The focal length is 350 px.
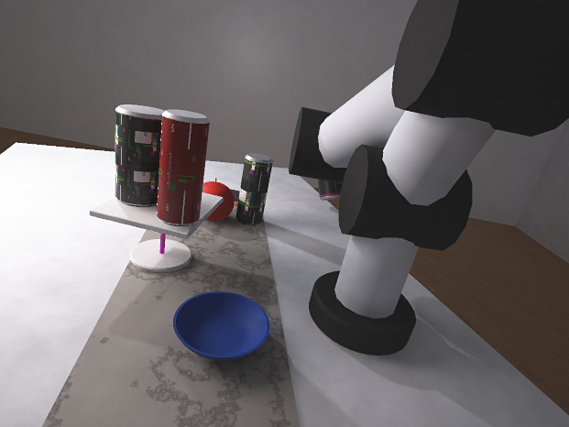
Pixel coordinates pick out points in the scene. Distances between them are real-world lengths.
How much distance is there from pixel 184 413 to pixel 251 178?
41.6 cm

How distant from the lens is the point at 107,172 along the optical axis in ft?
2.613

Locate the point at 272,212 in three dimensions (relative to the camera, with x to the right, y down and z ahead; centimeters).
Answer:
(-2.7, -0.3, 77.1)

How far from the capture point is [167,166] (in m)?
0.398

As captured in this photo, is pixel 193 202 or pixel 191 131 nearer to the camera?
pixel 191 131

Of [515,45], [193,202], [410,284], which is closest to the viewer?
[515,45]

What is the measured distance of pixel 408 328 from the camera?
423 millimetres

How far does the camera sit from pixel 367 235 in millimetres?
387

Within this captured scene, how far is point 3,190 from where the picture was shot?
621 millimetres

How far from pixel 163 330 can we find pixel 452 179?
0.345 metres

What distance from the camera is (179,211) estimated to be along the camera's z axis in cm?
41.8

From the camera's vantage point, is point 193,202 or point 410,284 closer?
point 193,202

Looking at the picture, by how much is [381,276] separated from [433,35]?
0.254 metres

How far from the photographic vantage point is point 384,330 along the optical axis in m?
0.409

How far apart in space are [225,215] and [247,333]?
292mm

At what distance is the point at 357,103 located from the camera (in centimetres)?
40.2

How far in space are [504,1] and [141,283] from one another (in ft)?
1.525

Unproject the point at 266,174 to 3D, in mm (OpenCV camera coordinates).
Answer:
(-34, -72, 644)

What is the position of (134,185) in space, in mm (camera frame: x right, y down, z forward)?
(-192, -36, 441)

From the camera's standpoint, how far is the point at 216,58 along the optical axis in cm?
268.8

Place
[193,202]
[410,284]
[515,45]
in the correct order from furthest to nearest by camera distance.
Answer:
[410,284] → [193,202] → [515,45]

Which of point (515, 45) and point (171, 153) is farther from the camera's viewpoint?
point (171, 153)

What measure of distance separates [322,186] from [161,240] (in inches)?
17.11
